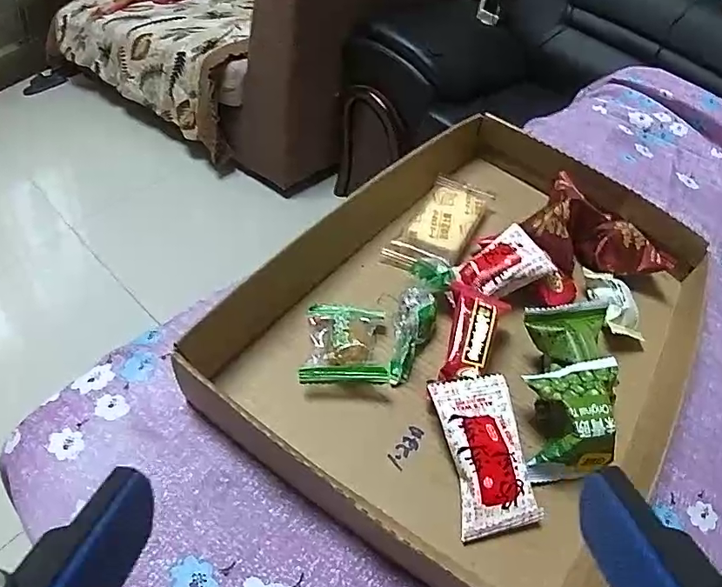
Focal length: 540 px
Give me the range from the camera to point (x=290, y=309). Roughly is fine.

about 11 in

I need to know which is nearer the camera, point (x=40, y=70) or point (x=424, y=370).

point (x=424, y=370)

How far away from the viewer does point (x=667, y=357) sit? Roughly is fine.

about 11 in

